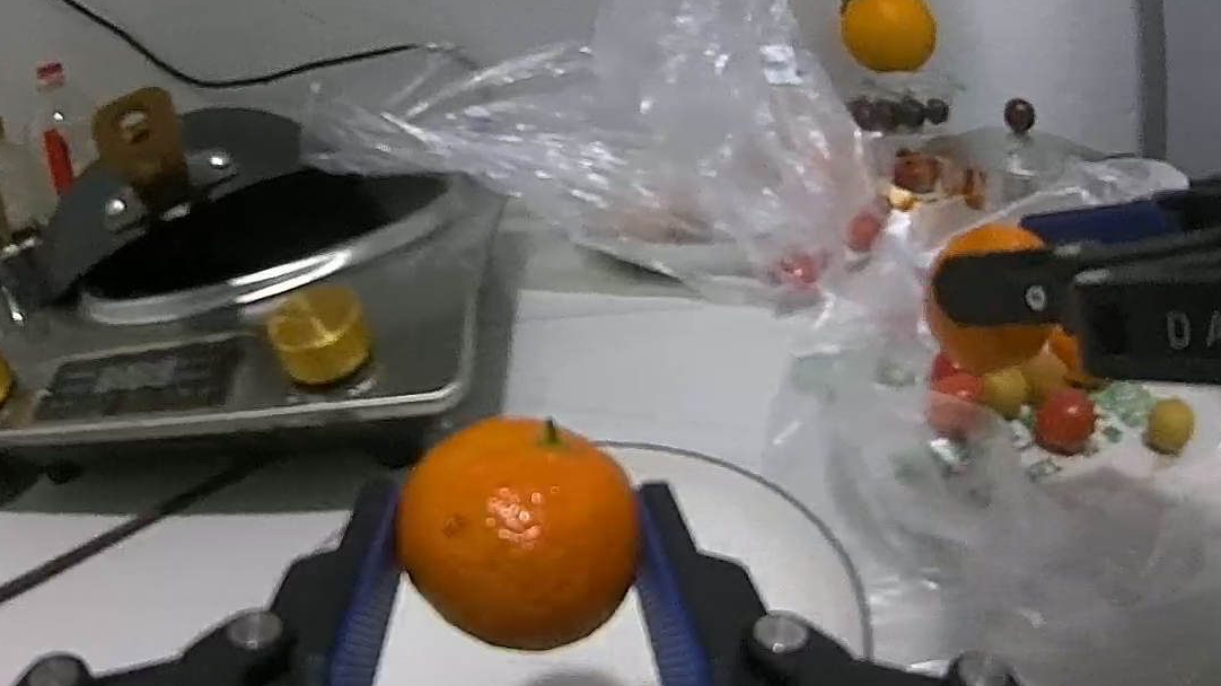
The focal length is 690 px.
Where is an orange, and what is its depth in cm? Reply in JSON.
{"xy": [518, 524], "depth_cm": 9.8}
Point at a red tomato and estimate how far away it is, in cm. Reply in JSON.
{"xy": [1064, 416], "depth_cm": 21.6}
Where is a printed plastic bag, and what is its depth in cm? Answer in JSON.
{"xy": [682, 141], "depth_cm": 40.1}
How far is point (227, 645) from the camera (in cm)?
7.1
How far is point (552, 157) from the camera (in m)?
0.46
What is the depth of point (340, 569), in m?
0.09
